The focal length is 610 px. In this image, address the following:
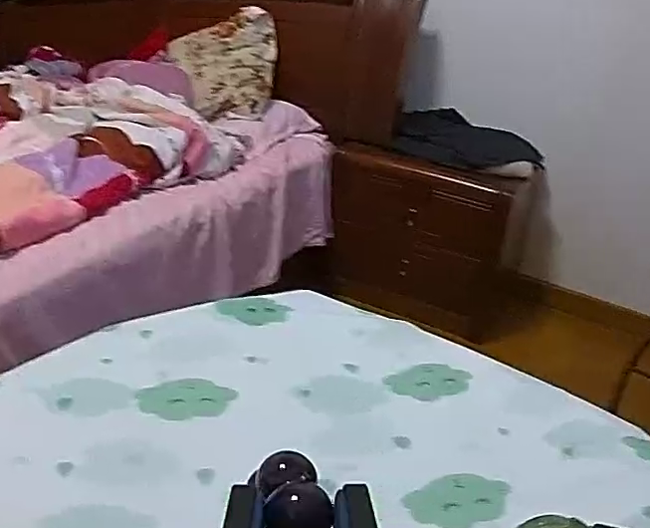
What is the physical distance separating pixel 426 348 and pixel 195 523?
0.827 ft

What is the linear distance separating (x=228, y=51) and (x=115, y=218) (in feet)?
2.80

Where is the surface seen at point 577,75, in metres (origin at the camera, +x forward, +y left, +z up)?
(1.690, -0.762, 0.587)

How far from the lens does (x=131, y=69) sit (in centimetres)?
163.6

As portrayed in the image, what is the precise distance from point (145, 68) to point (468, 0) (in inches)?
39.10

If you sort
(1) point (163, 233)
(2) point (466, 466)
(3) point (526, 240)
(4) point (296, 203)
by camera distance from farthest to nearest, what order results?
(3) point (526, 240), (4) point (296, 203), (1) point (163, 233), (2) point (466, 466)

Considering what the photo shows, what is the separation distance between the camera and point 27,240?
968 mm

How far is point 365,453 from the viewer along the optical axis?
38.4cm

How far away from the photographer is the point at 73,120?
4.434 feet

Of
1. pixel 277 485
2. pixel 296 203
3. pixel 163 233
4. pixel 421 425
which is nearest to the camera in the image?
pixel 277 485

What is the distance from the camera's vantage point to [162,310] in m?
1.18

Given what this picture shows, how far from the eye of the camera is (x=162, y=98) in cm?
148.7

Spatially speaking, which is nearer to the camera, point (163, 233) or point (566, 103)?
point (163, 233)

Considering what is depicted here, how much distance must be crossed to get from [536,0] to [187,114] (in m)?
1.09

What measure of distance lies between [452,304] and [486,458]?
1.33m

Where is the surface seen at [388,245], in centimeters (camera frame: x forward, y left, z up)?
(172.4, -17.9, 5.3)

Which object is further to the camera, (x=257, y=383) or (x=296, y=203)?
(x=296, y=203)

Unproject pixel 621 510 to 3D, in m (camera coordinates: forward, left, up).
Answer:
(0.341, -0.195, -0.153)

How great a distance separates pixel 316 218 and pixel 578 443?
1337 millimetres

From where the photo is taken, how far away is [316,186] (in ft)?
5.49

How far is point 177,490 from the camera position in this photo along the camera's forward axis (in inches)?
13.35

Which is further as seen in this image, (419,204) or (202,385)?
(419,204)

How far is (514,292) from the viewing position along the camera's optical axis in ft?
6.41
